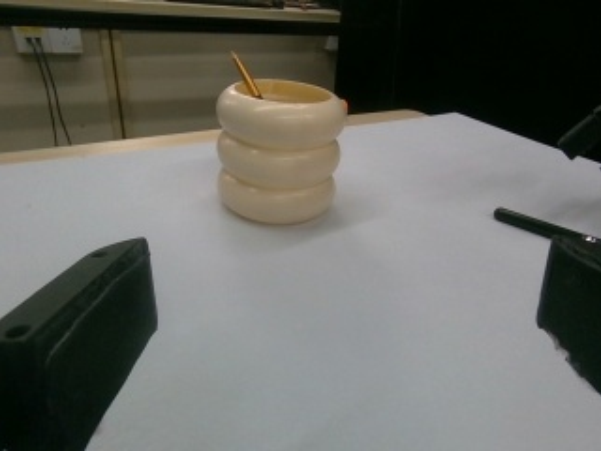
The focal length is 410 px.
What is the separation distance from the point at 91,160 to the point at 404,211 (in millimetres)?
312

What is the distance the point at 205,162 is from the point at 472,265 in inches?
11.09

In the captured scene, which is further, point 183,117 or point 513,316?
point 183,117

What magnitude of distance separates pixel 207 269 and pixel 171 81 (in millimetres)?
1402

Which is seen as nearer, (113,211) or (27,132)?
(113,211)

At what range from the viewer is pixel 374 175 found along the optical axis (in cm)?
44.4

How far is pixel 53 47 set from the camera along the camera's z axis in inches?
47.77

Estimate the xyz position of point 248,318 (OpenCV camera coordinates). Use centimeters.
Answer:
(-3.0, 5.5, 24.1)

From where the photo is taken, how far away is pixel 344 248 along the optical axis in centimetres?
31.5

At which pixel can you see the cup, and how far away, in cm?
(280,155), 30.2 cm

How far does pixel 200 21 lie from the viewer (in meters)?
1.102

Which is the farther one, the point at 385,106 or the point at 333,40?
the point at 333,40

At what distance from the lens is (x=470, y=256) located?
1.058 feet

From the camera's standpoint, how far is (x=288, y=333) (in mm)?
234

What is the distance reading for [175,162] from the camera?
42.7cm

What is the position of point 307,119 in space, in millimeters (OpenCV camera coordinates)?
(5, -76, 292)

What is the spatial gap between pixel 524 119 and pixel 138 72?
123.7 centimetres

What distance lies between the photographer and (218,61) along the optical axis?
1.566m

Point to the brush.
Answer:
(568,230)
